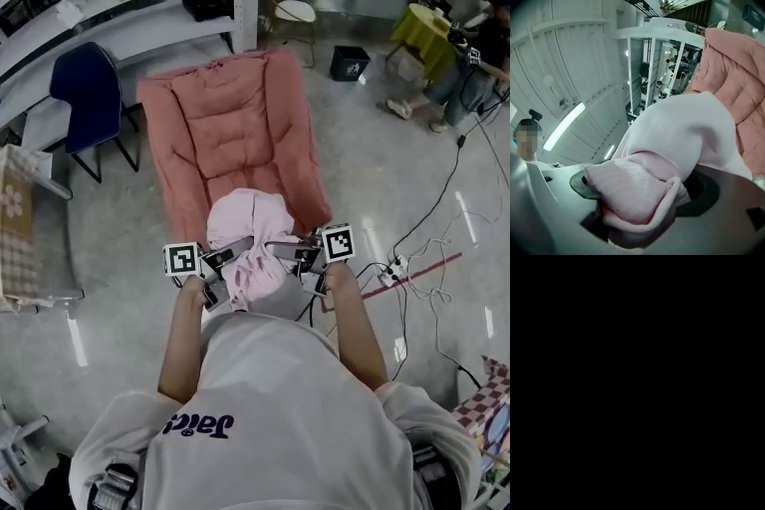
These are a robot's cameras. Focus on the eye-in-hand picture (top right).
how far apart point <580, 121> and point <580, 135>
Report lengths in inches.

It comes to 17.7 inches.

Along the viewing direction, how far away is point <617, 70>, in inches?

84.2 inches or so.

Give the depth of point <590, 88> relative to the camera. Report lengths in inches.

Maybe 64.9 inches.

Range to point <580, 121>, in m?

Approximately 1.770 metres.

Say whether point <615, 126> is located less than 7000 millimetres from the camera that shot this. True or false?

true

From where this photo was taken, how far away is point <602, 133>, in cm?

290.2 centimetres from the camera.

